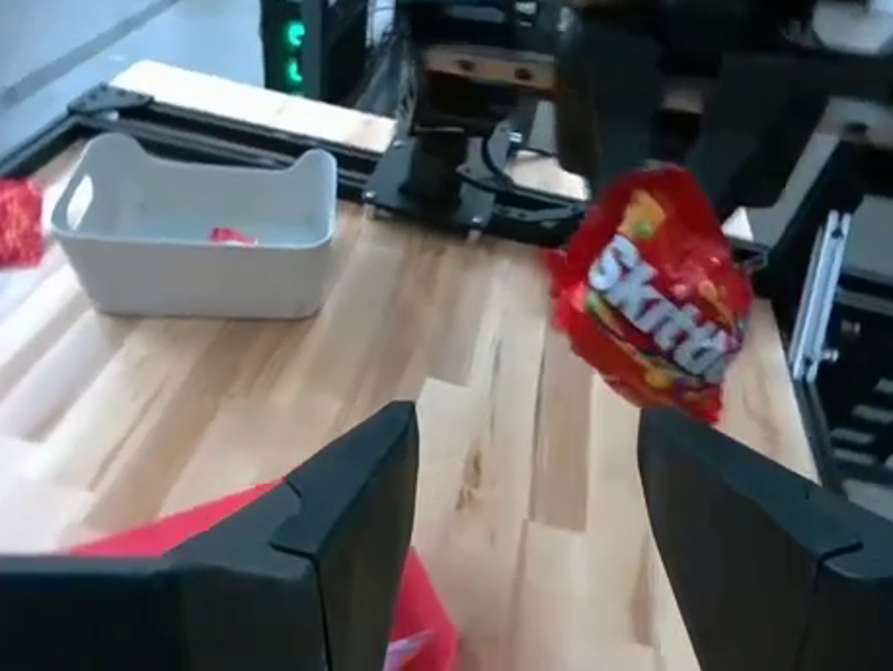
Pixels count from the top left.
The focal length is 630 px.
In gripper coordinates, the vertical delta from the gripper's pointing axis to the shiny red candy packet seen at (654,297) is 1.3 centimeters up.
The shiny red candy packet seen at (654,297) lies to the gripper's right.
